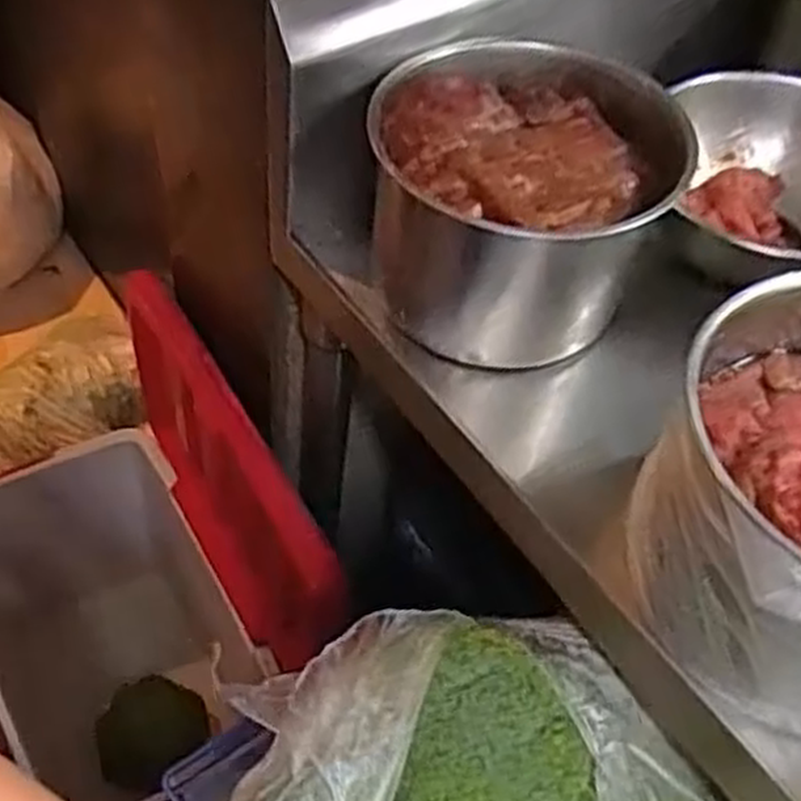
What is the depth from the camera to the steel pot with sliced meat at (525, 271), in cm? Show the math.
Opposite edges: (369, 149), (698, 149)
Actual span parallel to the image plane ≈ 19.8 cm
Apparent span = 698 - 369 = 329 px
Focal length ≈ 930 px
Depth = focal length · actual span / apparent span = 930 · 19.8 / 329 = 56.0 cm
